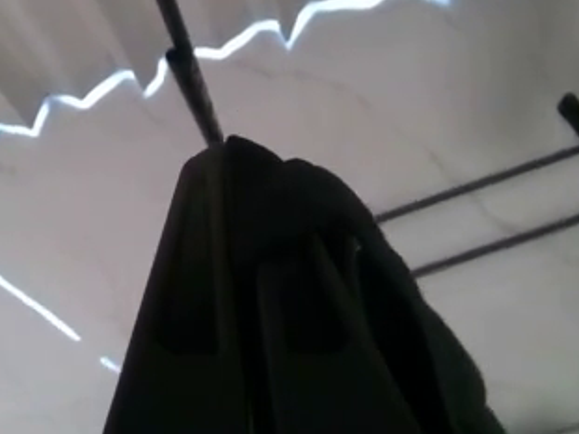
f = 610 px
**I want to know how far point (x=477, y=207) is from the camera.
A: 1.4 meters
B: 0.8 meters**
A: 1.4 meters

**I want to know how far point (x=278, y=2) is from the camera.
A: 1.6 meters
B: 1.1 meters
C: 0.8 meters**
A: 1.6 meters

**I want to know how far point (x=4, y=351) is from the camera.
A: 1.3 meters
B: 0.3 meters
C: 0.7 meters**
A: 1.3 meters

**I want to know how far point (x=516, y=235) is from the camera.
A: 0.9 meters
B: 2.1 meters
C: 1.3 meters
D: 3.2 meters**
C: 1.3 meters

